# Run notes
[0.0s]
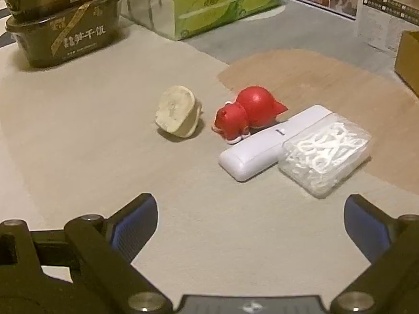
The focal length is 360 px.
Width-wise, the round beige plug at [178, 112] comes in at 4.9 centimeters.
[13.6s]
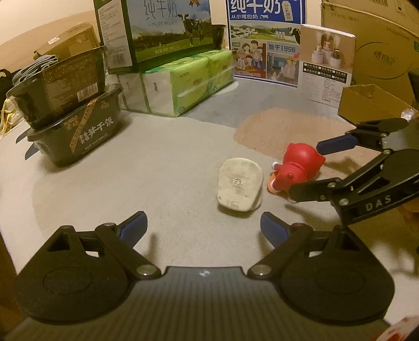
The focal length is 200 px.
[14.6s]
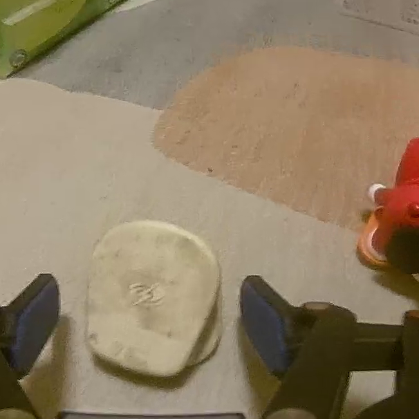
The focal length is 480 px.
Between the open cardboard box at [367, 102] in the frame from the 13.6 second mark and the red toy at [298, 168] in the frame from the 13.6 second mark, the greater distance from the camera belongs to the open cardboard box.
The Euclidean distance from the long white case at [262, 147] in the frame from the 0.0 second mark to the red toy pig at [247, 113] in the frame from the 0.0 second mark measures 4.3 centimeters.
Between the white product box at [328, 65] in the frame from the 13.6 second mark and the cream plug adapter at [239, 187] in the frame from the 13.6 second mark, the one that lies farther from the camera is the white product box.
